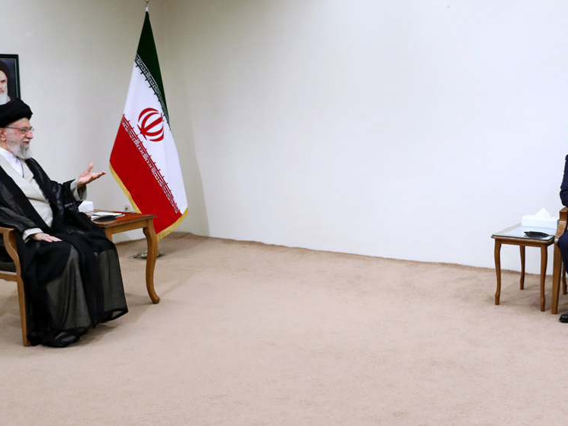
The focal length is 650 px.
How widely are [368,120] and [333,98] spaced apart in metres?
0.41

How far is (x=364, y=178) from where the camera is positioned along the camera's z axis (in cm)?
561

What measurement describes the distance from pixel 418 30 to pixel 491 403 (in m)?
3.34

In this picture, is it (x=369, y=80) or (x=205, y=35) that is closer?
(x=369, y=80)

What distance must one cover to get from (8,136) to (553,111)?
11.9ft

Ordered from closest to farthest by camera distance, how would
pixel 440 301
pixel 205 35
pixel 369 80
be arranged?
pixel 440 301 < pixel 369 80 < pixel 205 35

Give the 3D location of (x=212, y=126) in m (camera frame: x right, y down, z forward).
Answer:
(-0.70, -0.85, 6.49)

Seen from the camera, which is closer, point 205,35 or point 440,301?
point 440,301

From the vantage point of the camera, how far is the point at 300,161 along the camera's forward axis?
5.97 metres

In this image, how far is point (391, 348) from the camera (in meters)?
3.40

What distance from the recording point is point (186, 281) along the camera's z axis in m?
4.98

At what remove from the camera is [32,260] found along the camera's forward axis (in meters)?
3.58

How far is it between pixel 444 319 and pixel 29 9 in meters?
4.25

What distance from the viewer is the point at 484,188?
499cm

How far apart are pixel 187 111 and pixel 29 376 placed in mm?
3935

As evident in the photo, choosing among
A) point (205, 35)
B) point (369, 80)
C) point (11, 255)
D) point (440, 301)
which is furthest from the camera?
point (205, 35)

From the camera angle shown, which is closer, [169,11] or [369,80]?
[369,80]

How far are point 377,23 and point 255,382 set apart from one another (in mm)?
3442

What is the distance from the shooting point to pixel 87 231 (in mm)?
4006

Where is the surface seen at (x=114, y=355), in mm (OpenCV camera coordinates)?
(-883, 740, 3435)

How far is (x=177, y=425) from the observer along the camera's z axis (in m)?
2.60

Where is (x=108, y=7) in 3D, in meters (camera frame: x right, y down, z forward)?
(-1.65, -1.95, 6.24)

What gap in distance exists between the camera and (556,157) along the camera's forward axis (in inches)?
183
